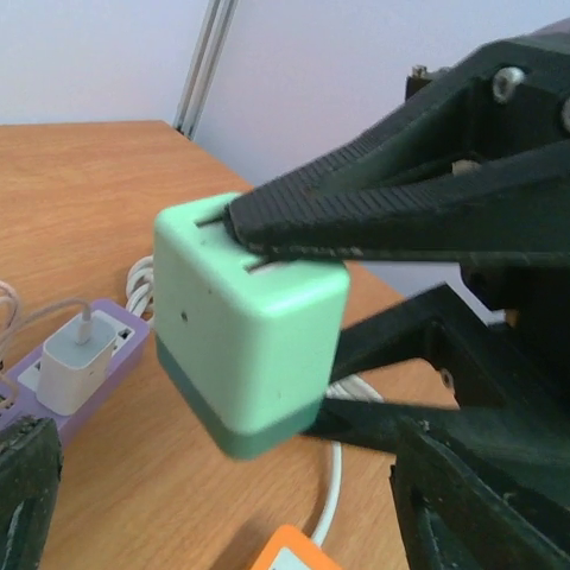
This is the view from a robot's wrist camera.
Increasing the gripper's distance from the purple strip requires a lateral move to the right.
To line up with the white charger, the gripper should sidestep left.
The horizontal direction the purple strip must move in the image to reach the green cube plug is right.
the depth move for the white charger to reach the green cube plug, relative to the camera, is closer
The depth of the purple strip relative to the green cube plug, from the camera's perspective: farther.
